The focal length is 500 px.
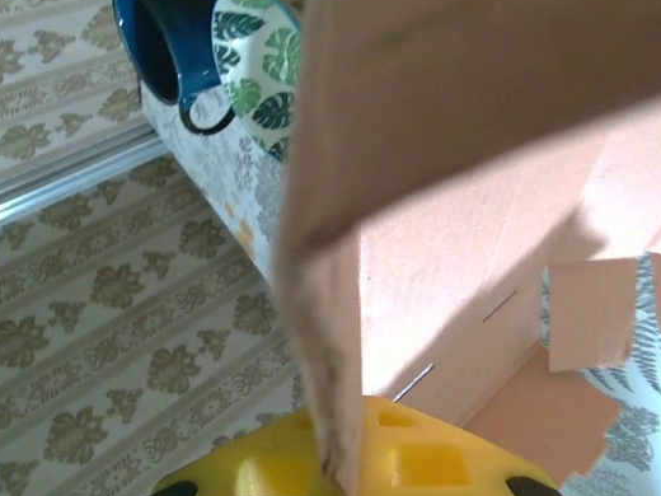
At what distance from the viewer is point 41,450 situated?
0.602 meters

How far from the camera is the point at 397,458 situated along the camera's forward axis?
7.1cm

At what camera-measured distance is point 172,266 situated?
730mm

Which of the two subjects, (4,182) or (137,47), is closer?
(137,47)

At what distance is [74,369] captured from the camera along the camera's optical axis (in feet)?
2.114

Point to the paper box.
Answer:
[481,57]

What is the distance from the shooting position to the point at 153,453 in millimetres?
632

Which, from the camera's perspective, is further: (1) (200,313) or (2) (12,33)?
(1) (200,313)

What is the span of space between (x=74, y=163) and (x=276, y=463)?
0.752 metres

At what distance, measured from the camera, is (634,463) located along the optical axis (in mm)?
317

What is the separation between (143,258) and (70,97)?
234 mm

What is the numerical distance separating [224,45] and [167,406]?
1.601 ft

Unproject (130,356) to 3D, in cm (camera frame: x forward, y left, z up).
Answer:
(66.8, 26.6, -14.4)

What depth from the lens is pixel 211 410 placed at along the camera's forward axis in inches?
26.36

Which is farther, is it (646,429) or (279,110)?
(279,110)

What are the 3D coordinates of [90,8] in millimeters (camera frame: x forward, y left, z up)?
(539, 263, 263)

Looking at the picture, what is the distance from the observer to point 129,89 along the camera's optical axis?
2.246ft

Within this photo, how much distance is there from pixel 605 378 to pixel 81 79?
2.113ft
